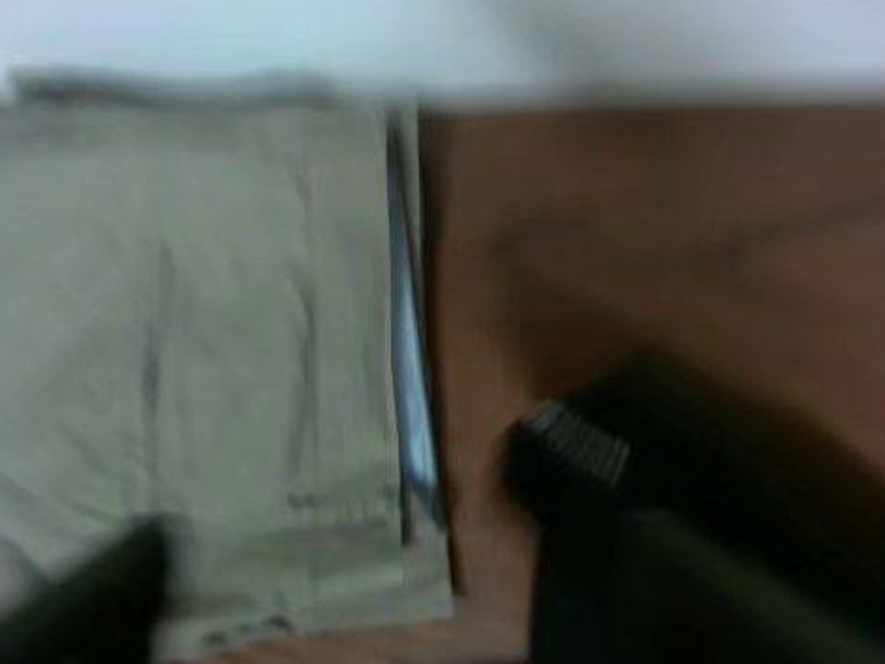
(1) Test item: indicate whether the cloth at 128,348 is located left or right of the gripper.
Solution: Left
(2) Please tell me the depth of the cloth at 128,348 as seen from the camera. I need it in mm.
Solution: 276 mm
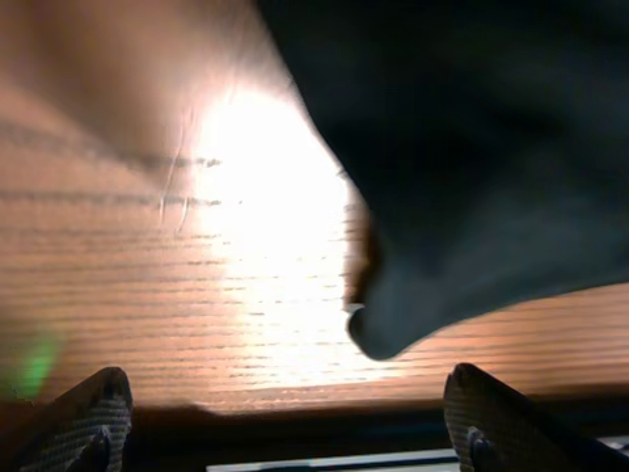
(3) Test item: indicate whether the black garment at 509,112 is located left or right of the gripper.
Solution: Right
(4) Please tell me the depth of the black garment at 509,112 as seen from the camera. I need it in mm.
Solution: 115 mm
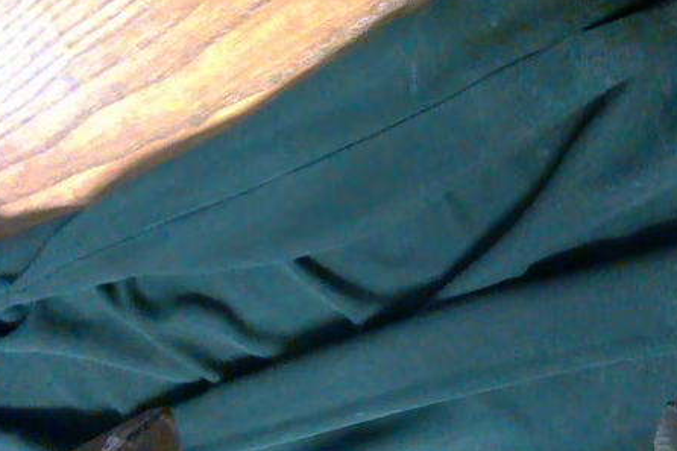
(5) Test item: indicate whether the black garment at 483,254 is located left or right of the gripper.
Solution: Right
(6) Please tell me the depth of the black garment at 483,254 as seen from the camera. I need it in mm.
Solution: 213 mm
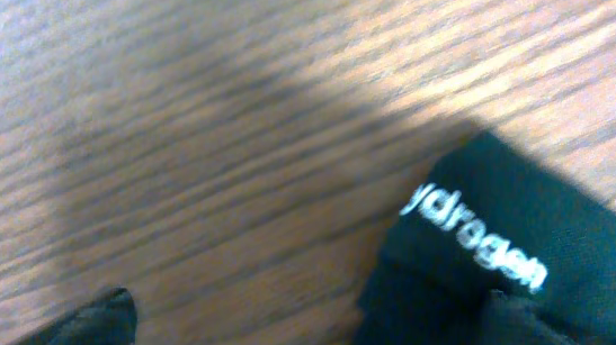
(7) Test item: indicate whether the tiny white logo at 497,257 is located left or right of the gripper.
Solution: Right
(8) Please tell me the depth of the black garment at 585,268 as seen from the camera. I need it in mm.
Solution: 101 mm
